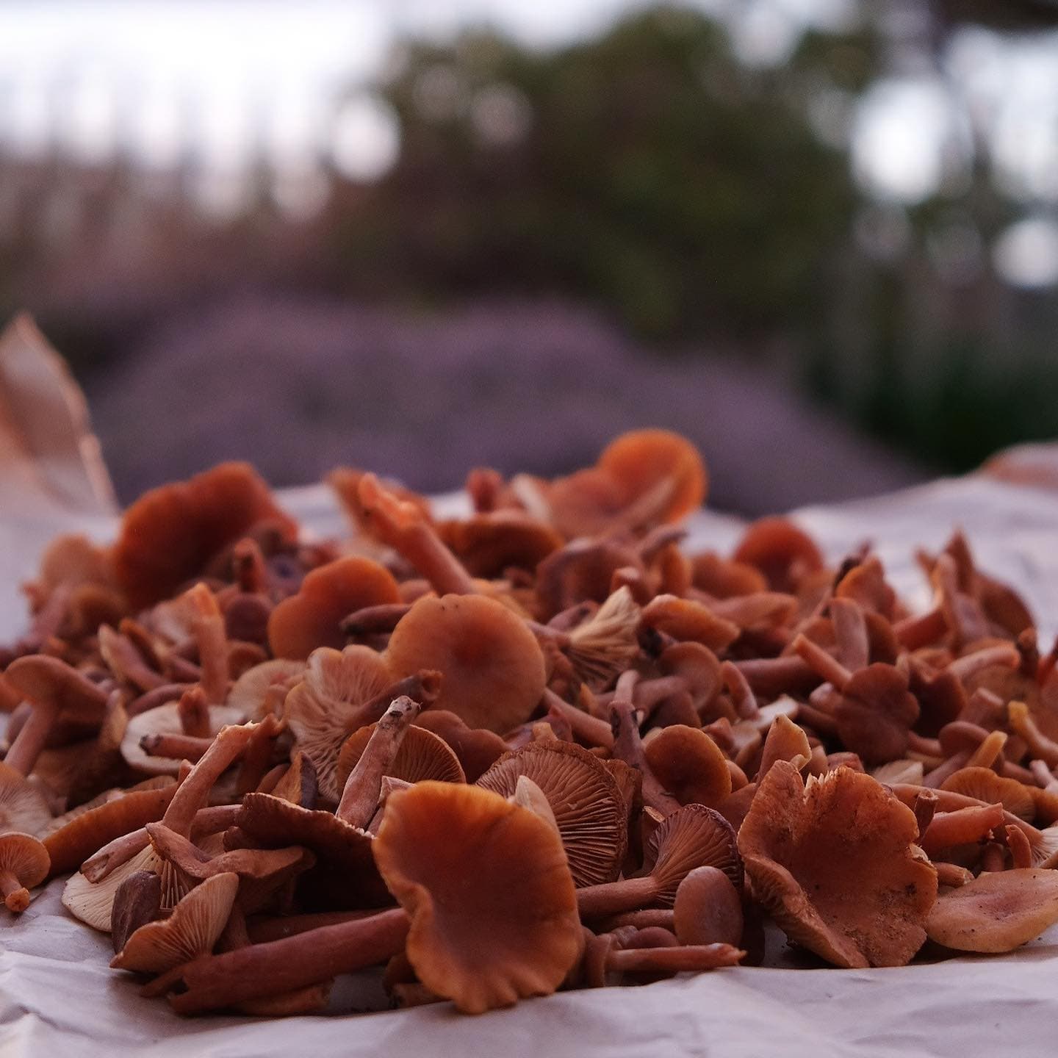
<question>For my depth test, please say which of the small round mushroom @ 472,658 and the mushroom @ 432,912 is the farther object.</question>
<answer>small round mushroom</answer>
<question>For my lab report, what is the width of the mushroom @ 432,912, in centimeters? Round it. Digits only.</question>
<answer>4</answer>
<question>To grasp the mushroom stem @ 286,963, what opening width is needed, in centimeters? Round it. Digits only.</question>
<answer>1</answer>
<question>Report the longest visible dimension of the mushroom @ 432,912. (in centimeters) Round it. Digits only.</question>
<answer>7</answer>
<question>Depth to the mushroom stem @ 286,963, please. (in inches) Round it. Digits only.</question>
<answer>12</answer>
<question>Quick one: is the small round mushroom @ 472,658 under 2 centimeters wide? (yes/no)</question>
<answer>no</answer>
